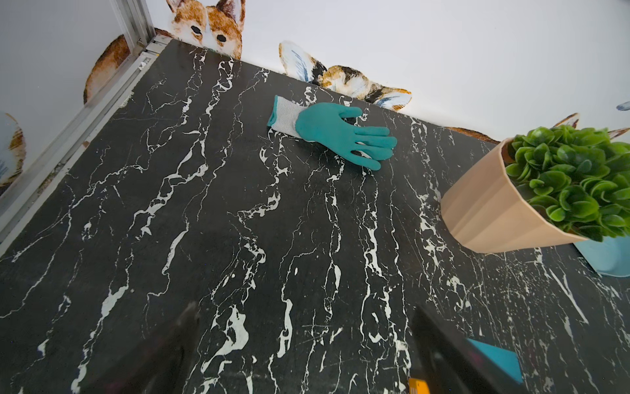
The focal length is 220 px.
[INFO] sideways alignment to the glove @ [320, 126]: right 0.020m
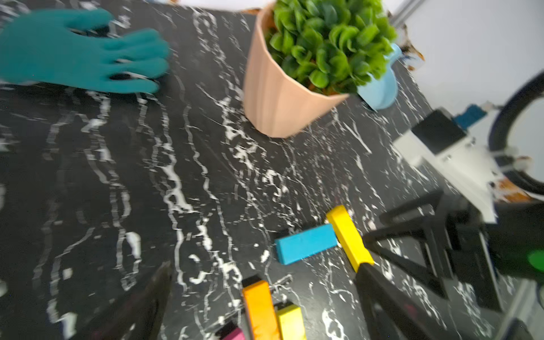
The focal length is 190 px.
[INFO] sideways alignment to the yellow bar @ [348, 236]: right 0.121m
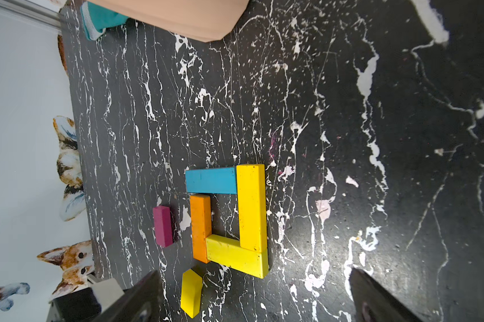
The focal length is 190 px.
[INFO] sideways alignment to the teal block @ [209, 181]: left 0.064m
